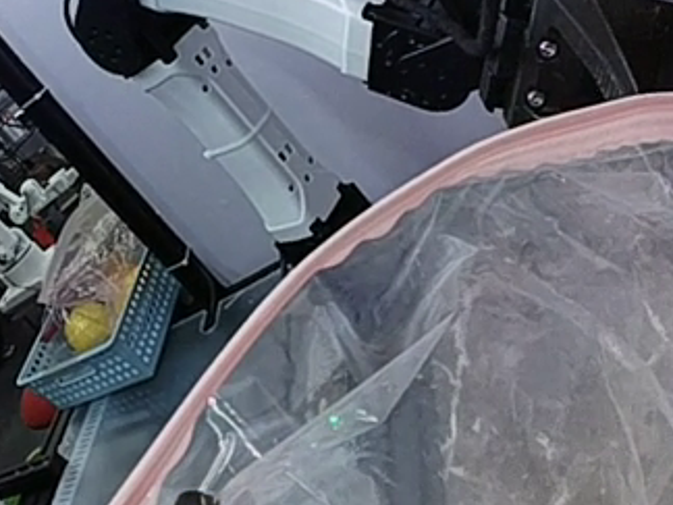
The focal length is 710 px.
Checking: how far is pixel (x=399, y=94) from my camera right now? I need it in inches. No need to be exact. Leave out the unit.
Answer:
17
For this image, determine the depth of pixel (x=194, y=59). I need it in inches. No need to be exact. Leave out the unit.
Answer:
21
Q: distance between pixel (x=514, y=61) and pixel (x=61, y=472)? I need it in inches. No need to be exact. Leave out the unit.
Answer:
30
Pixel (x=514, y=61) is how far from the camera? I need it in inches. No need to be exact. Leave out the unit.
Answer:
11
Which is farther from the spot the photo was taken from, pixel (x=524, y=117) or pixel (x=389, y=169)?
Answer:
pixel (x=389, y=169)
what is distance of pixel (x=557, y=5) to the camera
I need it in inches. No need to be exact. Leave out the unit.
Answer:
10
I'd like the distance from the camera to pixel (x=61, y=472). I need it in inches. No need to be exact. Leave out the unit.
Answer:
32
